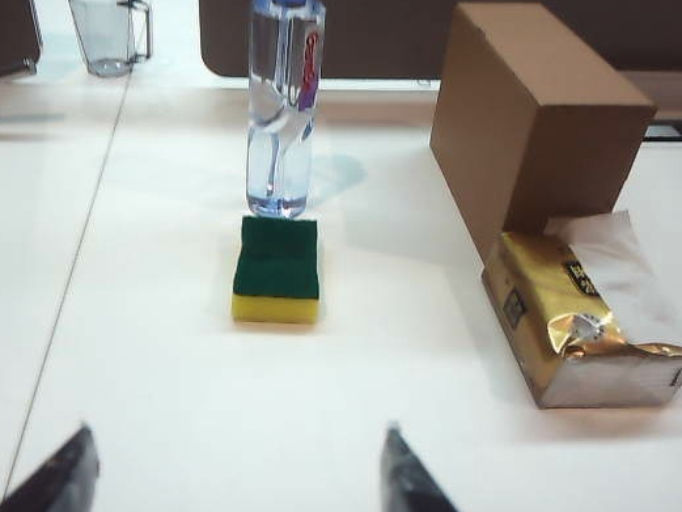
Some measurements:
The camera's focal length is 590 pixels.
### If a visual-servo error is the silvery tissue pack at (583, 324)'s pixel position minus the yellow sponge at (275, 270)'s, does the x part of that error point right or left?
right

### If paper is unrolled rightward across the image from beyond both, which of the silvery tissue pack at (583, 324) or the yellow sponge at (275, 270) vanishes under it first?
the yellow sponge

